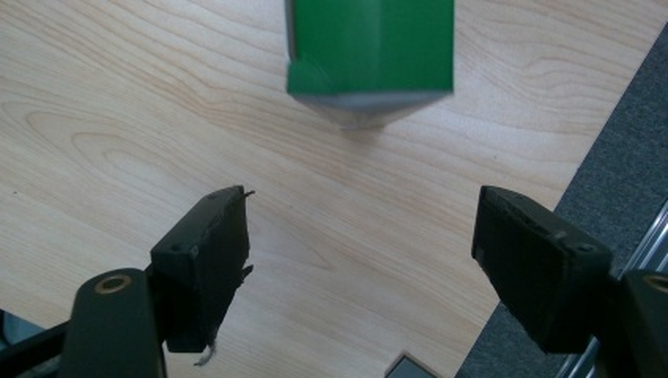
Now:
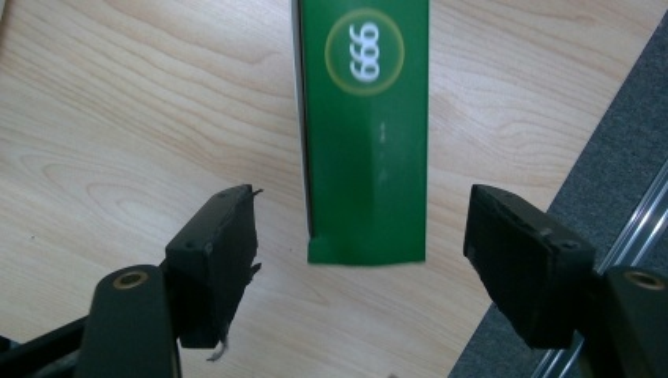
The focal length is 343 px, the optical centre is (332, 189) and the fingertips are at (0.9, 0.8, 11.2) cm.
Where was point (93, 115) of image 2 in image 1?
[79, 57]
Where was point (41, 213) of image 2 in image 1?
[24, 165]
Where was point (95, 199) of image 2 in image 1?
[80, 150]
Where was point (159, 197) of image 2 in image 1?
[149, 148]
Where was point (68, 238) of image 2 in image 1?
[52, 193]
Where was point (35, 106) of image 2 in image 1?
[17, 47]
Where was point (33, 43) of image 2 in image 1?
out of view
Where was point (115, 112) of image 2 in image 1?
[102, 53]
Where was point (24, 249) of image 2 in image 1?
[5, 205]
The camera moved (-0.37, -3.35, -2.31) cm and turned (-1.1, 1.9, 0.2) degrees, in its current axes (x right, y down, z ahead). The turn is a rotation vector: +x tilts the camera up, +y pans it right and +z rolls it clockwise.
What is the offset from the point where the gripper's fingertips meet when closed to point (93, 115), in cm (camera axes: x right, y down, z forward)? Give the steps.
In image 1: (79, 57)
Lens distortion: small
With the camera's turn undone = (79, 57) rotated by (1.1, -1.9, -0.2) degrees = (58, 47)
Parallax in y = 47 - 115 = -68 px
Pixels from centre = 47 - 189 = -142 px
Depth = (focal length * move down - pixels from centre * move ahead) / parallax = (343 * (-3.35) - (-142) * (-2.31)) / (-68) = (-1149.05 - 328.02) / (-68) = -1477.07 / (-68) = 21.7 cm
Right of the camera = (x - centre x) * depth / focal length = (93 - 332) * 21.7 / 343 = -15.1 cm
Down from the camera = (y - centre y) * depth / focal length = (115 - 189) * 21.7 / 343 = -4.7 cm
From the fingertips = (right, down, depth) - fingertips = (-15.1, -4.7, 21.7) - (0.9, 0.8, 11.2) = (-16.0, -5.5, 10.5) cm
Between the fingers? no
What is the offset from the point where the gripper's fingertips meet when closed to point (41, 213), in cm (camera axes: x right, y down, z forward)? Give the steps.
In image 1: (24, 165)
Lens distortion: small
With the camera's turn undone = (24, 165) rotated by (1.1, -1.9, -0.2) degrees = (2, 159)
Parallax in y = 159 - 213 = -54 px
Pixels from centre = 159 - 189 = -30 px
Depth = (focal length * move down - pixels from centre * move ahead) / parallax = (343 * (-3.35) - (-30) * (-2.31)) / (-54) = (-1149.05 - 69.3) / (-54) = -1218.35 / (-54) = 22.6 cm
Right of the camera ~ -19.4 cm
Down from the camera ~ 1.6 cm
From the fingertips = (right, down, depth) - fingertips = (-19.4, 1.6, 22.6) - (0.9, 0.8, 11.2) = (-20.3, 0.8, 11.4) cm
Between the fingers? no
